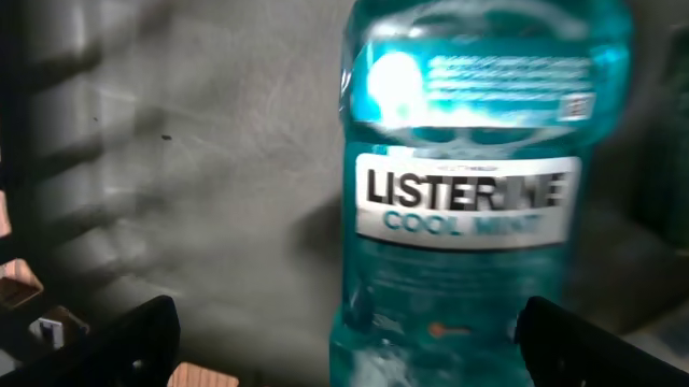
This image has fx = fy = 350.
Verify: TCP axis passes within 36 mm of the bottle at column 487, row 80.
no

